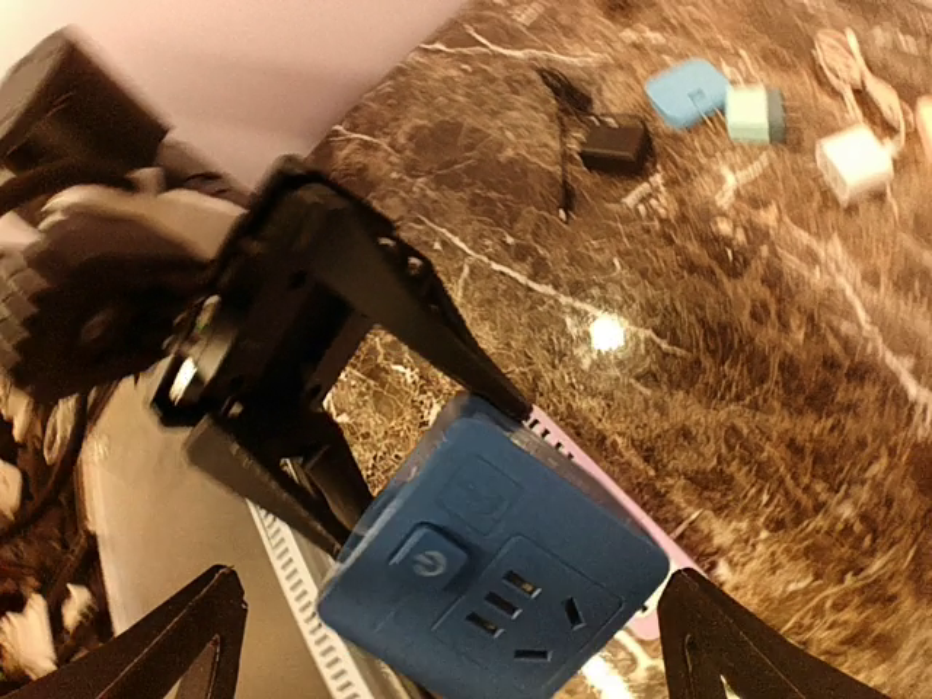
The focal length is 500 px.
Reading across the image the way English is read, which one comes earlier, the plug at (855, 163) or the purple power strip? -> the purple power strip
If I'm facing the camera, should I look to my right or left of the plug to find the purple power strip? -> right
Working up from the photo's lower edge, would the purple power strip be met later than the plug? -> no
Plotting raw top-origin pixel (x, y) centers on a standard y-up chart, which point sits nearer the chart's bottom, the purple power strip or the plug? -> the plug
